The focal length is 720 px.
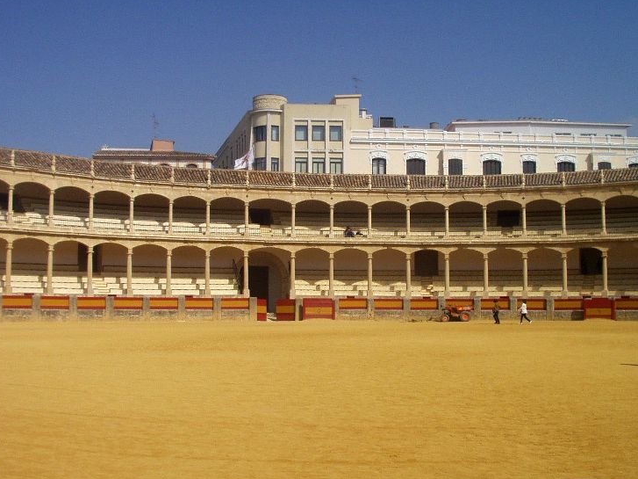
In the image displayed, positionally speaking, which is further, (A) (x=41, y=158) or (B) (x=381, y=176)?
(B) (x=381, y=176)

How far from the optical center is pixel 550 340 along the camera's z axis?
2420 cm

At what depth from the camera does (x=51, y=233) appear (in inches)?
1589

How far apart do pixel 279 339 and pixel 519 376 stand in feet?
35.9

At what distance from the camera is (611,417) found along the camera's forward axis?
34.6 feet

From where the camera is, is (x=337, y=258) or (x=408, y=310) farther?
(x=337, y=258)

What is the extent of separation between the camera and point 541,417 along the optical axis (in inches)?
414

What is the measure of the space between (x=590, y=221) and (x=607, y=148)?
39.4 ft

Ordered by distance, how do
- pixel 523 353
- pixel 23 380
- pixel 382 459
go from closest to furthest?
pixel 382 459 < pixel 23 380 < pixel 523 353

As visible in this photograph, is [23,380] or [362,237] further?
[362,237]

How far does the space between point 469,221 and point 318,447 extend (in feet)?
139

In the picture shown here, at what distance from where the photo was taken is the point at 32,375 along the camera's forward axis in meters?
14.2

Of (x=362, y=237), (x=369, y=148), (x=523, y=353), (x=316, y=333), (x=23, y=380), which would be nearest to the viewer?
(x=23, y=380)

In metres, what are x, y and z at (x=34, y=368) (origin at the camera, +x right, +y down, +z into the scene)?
(-6.03, 2.74, 15.32)

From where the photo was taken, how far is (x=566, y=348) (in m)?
21.2

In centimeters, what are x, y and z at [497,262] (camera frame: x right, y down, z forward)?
(1210, 155, 4862)

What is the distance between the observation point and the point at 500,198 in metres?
46.6

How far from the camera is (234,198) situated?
45.5 m

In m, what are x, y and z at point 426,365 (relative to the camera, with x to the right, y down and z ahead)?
(2.52, 2.93, 16.74)

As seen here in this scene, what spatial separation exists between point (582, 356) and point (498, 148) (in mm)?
39902

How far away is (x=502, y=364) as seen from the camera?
55.6 ft

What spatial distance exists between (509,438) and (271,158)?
160ft

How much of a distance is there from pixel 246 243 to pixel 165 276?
5.42 m
